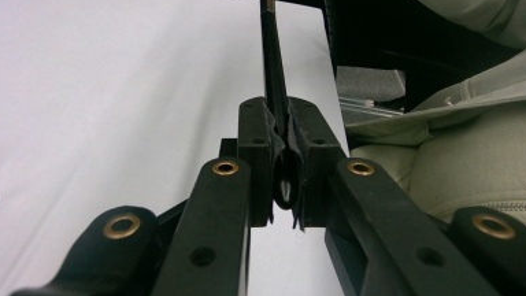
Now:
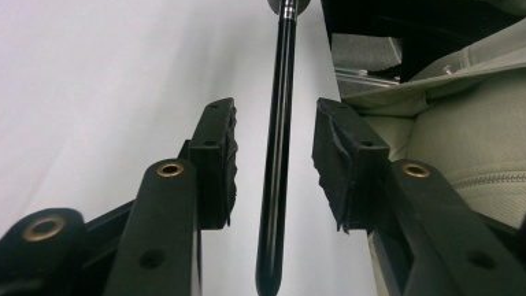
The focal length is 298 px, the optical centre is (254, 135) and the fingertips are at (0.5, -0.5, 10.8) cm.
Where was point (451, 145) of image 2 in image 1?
[452, 174]
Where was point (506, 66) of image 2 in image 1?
[503, 99]
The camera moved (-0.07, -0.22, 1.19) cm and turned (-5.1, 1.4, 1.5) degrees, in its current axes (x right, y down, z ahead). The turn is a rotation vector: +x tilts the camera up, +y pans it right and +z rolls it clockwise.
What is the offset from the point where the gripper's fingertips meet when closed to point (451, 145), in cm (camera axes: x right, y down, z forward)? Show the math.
Same point in image 1: (452, 174)
Lens distortion: small
Without the rotation = (452, 174) rotated by (5.1, -1.4, -1.5) degrees = (441, 142)
Parallax in x = 441 − 451 = -10 px
Pixels from centre = 441 − 254 = 187 px
Depth = (focal length × move right − pixels from centre × move ahead) / parallax = (298 × (-0.07) − 187 × 1.19) / (-10) = (-20.86 − 222.53) / (-10) = -243.39 / (-10) = 24.3 cm
Right of the camera = (x − centre x) × depth / focal length = (451 − 254) × 24.3 / 298 = 16.1 cm
Down from the camera = (y − centre y) × depth / focal length = (145 − 135) × 24.3 / 298 = 0.8 cm
Offset = (right, down, depth) − fingertips = (16.1, 0.8, 24.3) − (0.5, -0.5, 10.8) = (15.6, 1.3, 13.5) cm
Would the fingertips close on that exact spot? no
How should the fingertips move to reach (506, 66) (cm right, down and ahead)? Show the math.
Same point in image 1: (503, 99)
Lens distortion: small
Without the rotation = (503, 99) rotated by (5.1, -1.4, -1.5) degrees = (493, 66)
Parallax in x = 493 − 506 = -13 px
Pixels from centre = 493 − 254 = 239 px
Depth = (focal length × move right − pixels from centre × move ahead) / parallax = (298 × (-0.07) − 239 × 1.19) / (-13) = (-20.86 − 284.41) / (-13) = -305.27 / (-13) = 23.5 cm
Right of the camera = (x − centre x) × depth / focal length = (506 − 254) × 23.5 / 298 = 19.9 cm
Down from the camera = (y − centre y) × depth / focal length = (66 − 135) × 23.5 / 298 = -5.4 cm
Offset = (right, down, depth) − fingertips = (19.9, -5.4, 23.5) − (0.5, -0.5, 10.8) = (19.4, -4.9, 12.7) cm
Would the fingertips close on that exact spot? no
